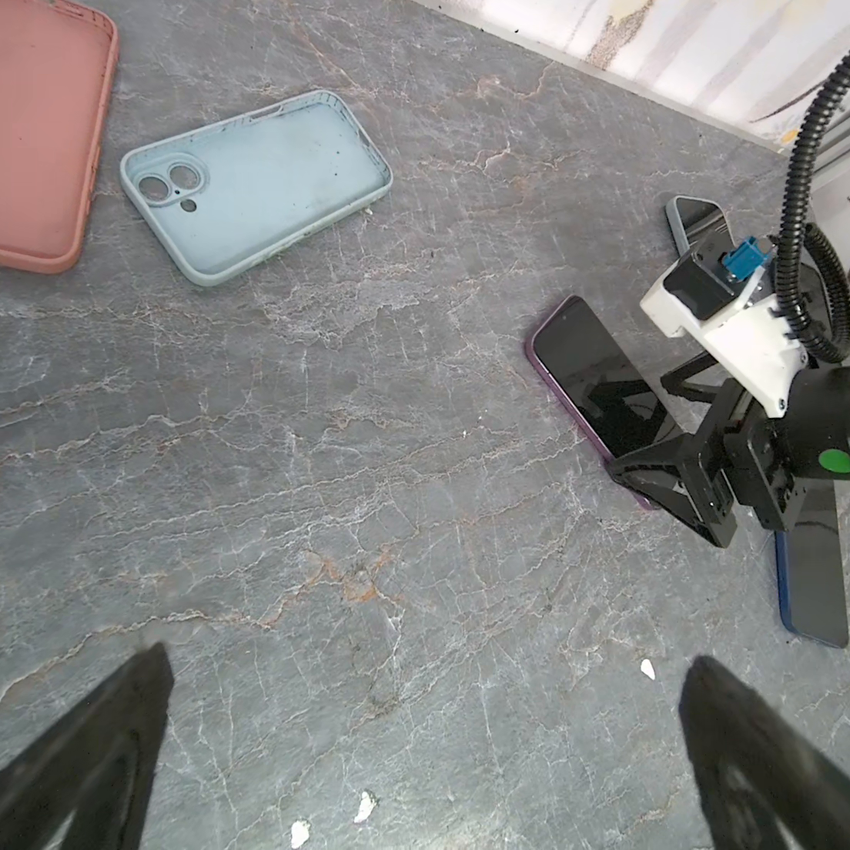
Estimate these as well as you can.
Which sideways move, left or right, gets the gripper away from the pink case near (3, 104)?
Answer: right
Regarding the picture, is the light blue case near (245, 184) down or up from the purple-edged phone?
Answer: up
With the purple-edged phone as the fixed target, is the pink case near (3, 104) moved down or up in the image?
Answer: down
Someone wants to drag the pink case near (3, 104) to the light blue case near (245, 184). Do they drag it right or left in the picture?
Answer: right
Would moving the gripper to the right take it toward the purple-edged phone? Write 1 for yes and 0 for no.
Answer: 1
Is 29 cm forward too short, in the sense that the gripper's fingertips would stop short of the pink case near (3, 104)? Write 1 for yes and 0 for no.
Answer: 0
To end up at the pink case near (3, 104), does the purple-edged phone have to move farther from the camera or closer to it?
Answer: closer
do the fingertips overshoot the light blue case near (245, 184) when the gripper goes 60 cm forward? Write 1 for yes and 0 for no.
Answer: 1
